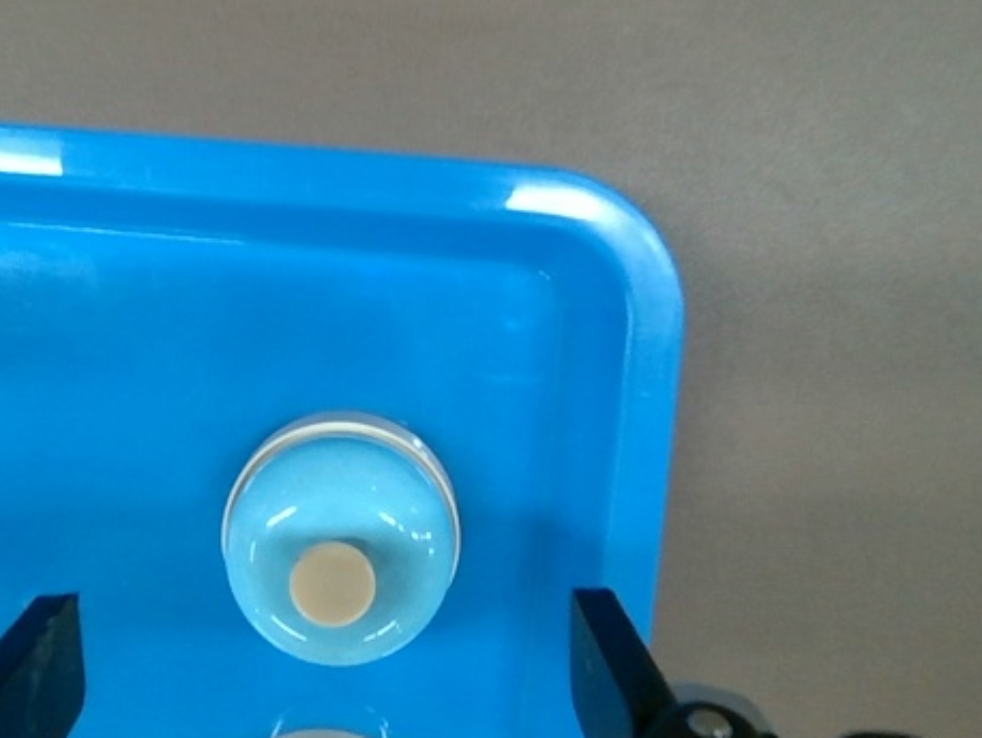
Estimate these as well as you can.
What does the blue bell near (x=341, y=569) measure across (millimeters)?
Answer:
59 millimeters
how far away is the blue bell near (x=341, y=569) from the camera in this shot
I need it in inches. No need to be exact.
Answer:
8 inches
